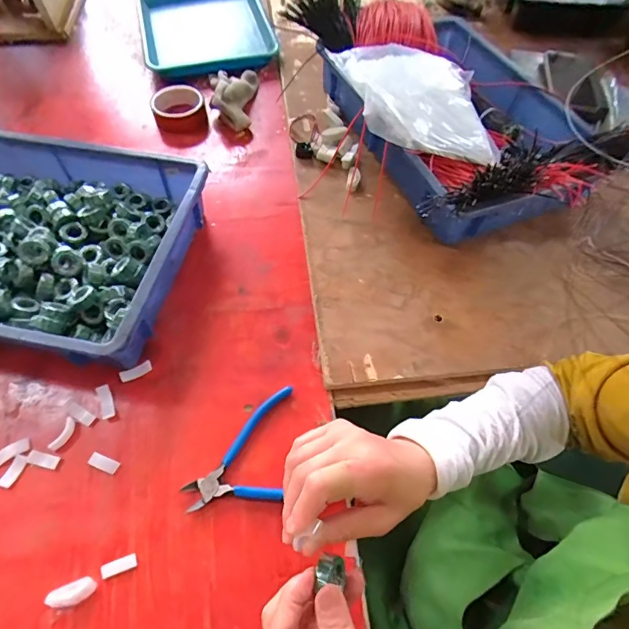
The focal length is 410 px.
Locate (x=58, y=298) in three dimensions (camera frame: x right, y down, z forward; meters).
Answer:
(-0.292, -0.018, 0.466)

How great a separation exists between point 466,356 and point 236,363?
27.0cm

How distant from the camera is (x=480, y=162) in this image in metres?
0.570

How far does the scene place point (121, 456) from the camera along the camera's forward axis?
0.420 m

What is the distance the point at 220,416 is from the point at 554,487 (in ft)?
1.384

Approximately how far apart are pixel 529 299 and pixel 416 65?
35.8cm

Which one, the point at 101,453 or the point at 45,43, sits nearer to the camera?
the point at 101,453

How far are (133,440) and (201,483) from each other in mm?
90

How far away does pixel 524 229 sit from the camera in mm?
587

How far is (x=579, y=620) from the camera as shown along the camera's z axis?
28.4 cm

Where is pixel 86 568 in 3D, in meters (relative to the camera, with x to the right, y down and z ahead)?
(-0.205, 0.229, 0.370)

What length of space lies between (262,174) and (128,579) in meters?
0.537

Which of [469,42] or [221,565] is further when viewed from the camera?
[469,42]

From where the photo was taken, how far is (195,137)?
700 mm

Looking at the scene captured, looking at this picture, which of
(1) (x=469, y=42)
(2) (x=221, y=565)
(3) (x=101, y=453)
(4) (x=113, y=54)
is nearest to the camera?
(2) (x=221, y=565)

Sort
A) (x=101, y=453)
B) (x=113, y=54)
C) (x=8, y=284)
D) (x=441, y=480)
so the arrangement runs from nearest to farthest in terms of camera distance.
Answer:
(x=441, y=480)
(x=101, y=453)
(x=8, y=284)
(x=113, y=54)

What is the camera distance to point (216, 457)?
0.418 m

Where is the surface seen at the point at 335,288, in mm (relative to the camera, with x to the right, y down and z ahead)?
(26, -32, 518)

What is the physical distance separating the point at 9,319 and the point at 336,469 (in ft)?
1.331

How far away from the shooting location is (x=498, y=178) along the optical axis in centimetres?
42.3

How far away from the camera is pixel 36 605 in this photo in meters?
0.356

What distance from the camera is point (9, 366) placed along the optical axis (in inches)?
18.74

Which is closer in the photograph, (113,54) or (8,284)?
(8,284)
